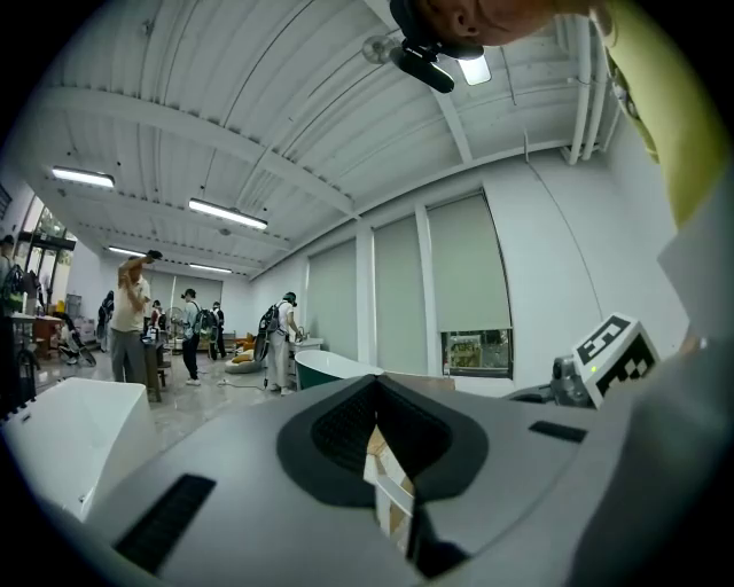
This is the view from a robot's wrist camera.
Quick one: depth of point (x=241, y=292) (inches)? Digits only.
194.7

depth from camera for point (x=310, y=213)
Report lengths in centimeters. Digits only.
273.9

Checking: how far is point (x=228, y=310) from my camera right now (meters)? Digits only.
4.610

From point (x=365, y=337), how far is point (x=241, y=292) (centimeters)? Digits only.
496.8

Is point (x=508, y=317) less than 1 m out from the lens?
no

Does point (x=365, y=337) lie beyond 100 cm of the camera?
yes

